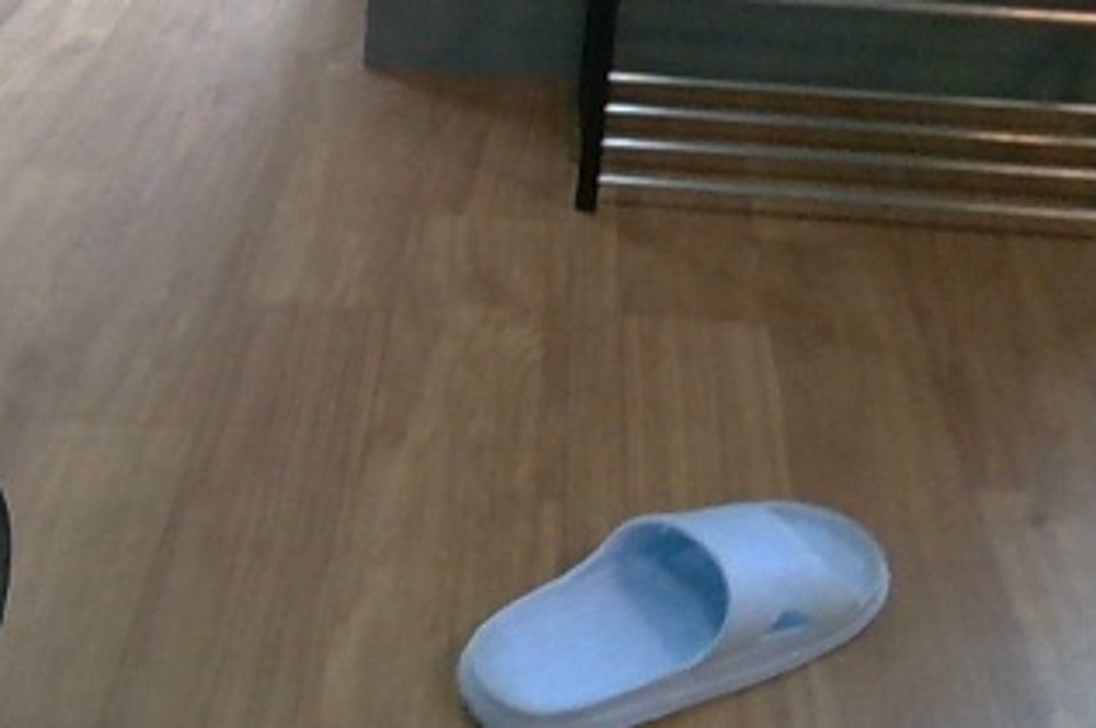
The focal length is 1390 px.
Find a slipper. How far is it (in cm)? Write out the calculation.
Location: (691, 608)
Edges: (635, 523), (700, 702)
Apparent size = sqrt((700 - 635)^2 + (702 - 523)^2) = 190 px
Physical size: about 9.8 cm
Depth = focal length * physical size / apparent size = 1390 * 9.8 / 190 = 71.7 cm
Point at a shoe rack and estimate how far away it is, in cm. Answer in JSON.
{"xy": [667, 133], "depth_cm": 121.1}
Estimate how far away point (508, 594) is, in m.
0.744
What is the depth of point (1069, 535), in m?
0.786
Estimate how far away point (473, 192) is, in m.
1.106
